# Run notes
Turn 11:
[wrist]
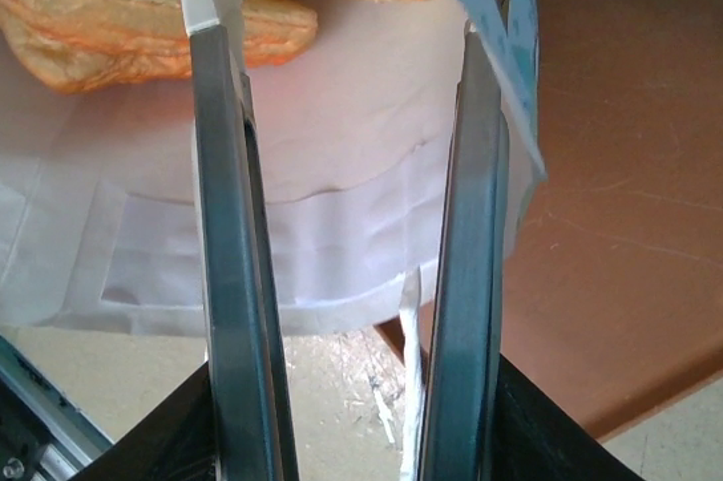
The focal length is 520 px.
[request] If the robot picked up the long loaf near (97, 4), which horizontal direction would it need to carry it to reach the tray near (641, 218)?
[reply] right
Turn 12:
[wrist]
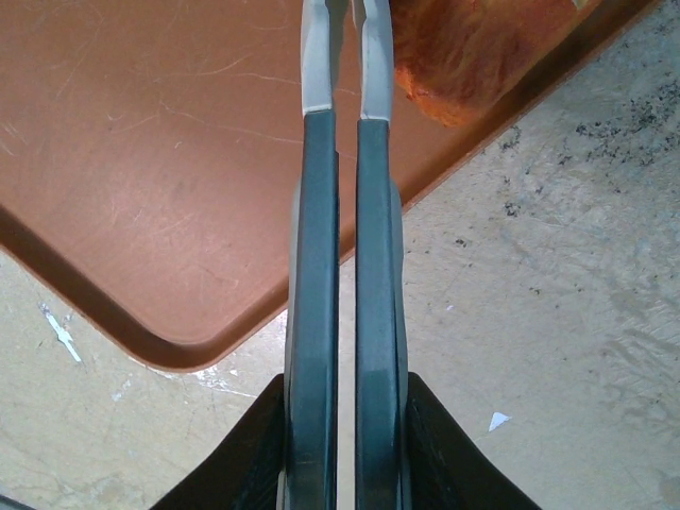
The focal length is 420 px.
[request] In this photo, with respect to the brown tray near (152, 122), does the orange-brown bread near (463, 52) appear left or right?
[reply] right
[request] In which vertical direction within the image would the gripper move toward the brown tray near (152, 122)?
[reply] up
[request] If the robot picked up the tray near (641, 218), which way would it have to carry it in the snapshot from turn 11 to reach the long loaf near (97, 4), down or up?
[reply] up
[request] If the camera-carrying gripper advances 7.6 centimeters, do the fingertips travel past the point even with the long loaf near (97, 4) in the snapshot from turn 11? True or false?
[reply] false
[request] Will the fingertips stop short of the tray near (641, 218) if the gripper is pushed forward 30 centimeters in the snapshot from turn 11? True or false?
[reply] false
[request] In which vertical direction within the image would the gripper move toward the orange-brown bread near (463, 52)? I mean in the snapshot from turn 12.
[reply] up
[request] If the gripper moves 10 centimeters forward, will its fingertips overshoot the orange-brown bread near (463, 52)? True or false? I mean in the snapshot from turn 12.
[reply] true
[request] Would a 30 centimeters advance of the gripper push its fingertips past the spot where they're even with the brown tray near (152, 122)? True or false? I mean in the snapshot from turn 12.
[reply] true
